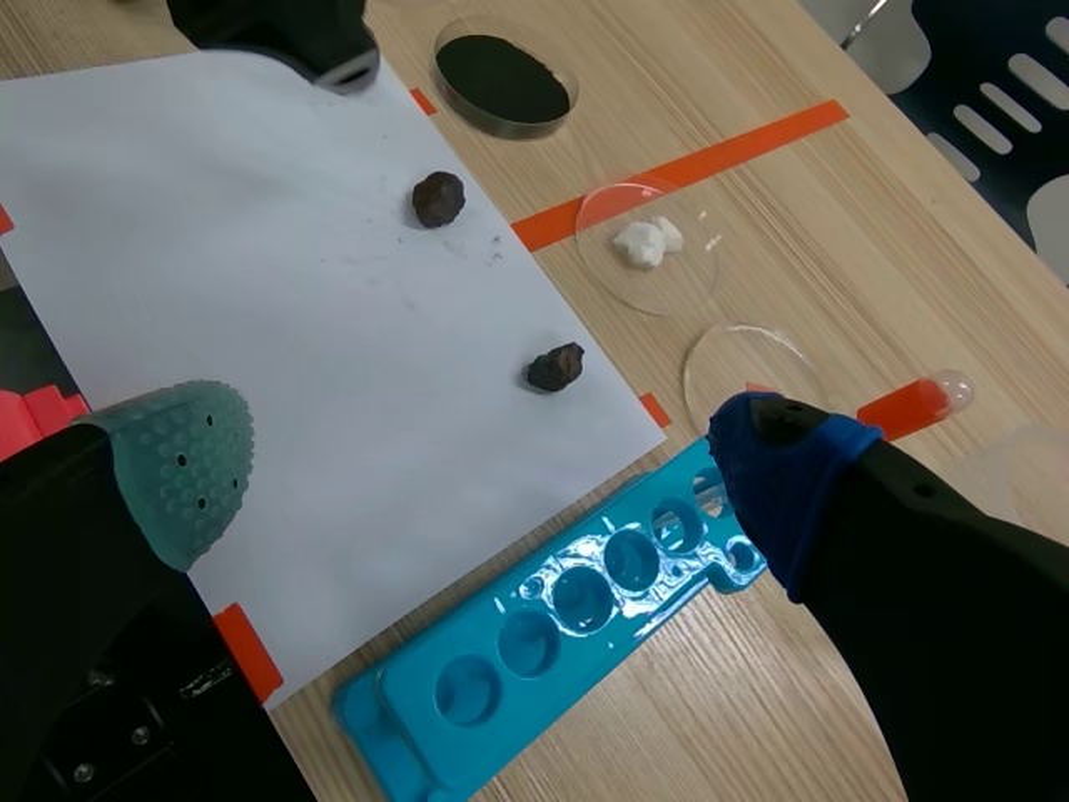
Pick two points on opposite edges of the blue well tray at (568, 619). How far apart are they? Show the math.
True size ~ 5.1 cm
Edges: (511, 570), (592, 684)
Size in the image = sqrt((592 - 511)**2 + (684 - 570)**2) = 140 px
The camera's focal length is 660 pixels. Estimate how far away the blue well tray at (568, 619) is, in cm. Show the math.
Distance = focal length * true size / size in the image = 660 * 5.1 / 140 = 24.0 cm
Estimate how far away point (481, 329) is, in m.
0.322
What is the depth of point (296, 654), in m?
0.238
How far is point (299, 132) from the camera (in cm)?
33.4
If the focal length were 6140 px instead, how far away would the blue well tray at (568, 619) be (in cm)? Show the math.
Distance = focal length * true size / size in the image = 6140 * 5.1 / 140 = 223.7 cm
